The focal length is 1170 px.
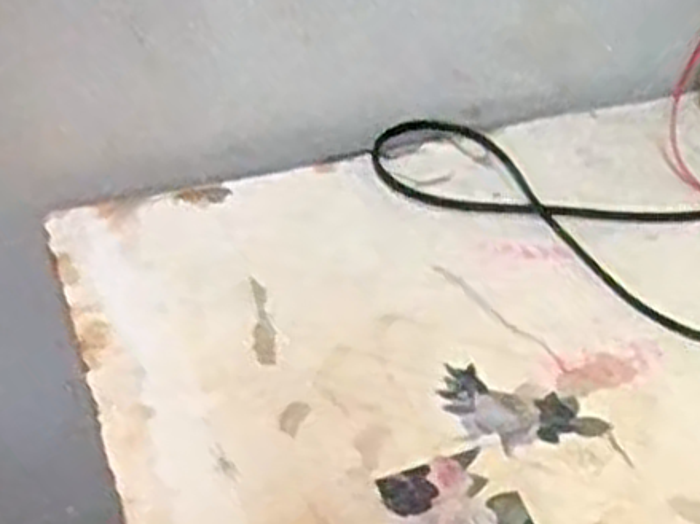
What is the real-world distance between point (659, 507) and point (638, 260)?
0.119 meters

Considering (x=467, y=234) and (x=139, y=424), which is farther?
(x=467, y=234)

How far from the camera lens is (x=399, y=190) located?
503mm

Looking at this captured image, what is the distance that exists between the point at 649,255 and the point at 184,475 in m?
0.211

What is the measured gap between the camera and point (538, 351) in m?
0.443

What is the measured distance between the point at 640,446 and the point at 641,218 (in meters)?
0.119

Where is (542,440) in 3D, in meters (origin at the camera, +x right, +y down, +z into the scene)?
(0.070, 0.065, 0.419)

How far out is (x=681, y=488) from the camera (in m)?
0.404

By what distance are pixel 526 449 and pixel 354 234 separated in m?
0.121

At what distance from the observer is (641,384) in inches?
17.23

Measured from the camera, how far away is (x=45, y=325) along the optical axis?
1.857 feet

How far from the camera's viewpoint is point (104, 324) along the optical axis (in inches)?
17.60

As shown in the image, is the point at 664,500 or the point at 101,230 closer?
the point at 664,500

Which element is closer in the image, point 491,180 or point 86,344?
point 86,344

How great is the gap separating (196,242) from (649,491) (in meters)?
0.202

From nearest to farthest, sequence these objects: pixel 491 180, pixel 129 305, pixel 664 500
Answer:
pixel 664 500
pixel 129 305
pixel 491 180

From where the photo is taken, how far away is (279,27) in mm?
490

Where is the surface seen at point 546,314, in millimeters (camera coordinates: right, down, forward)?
(76, 20, 453)

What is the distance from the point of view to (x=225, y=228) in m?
0.483

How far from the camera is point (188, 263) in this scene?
1.539ft

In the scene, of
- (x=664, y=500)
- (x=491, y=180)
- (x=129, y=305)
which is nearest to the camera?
(x=664, y=500)

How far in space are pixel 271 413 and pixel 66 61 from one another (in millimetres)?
159

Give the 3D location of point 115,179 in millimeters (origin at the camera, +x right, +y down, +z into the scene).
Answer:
(-99, -35, 512)
